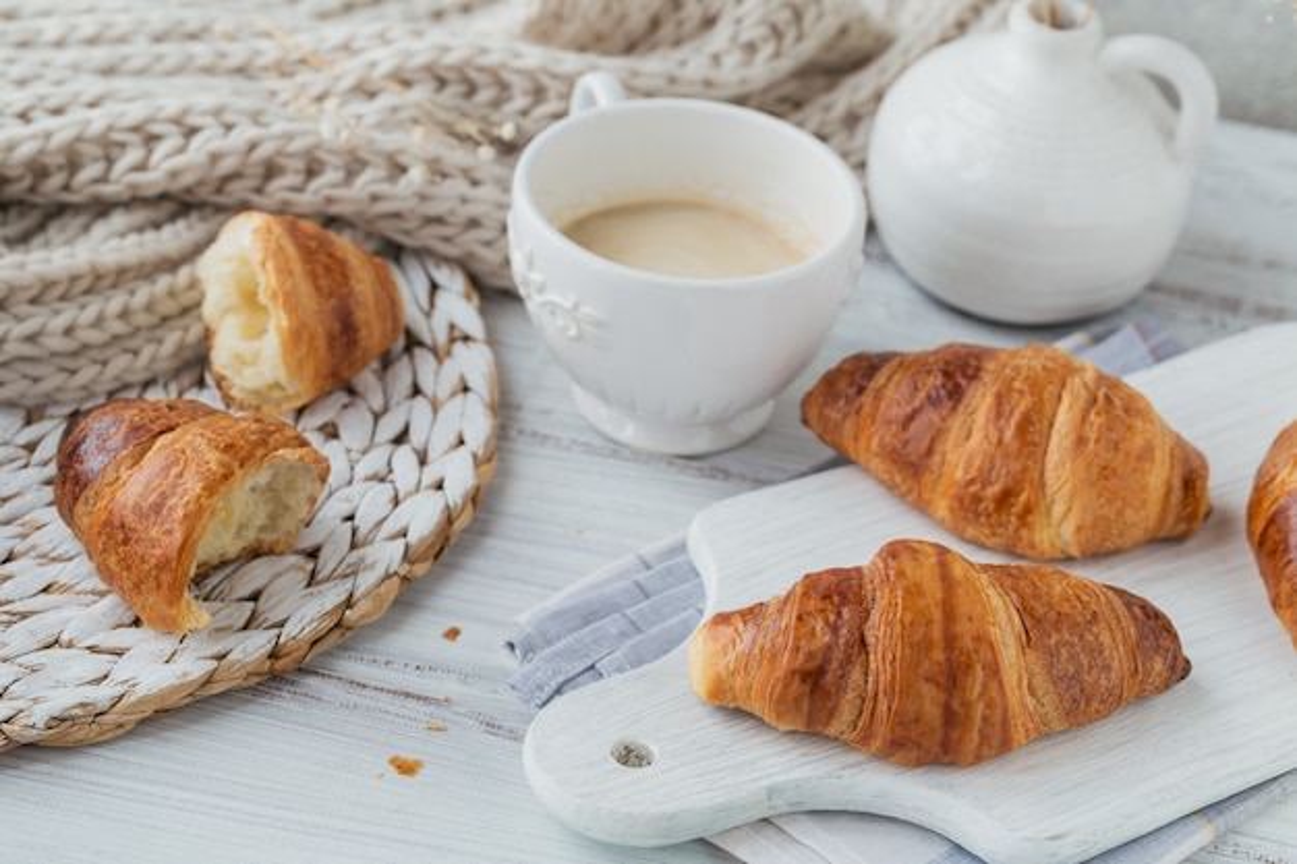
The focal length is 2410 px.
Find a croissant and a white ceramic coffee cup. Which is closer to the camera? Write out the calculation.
Croissant: at (937, 653), depth ~ 60.8 cm
White ceramic coffee cup: at (682, 322), depth ~ 68.2 cm
Compare the depths: 60.8 < 68.2
Closer to the camera: croissant
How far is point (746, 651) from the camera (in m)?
0.614
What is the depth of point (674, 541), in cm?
69.3
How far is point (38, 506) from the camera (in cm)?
68.7
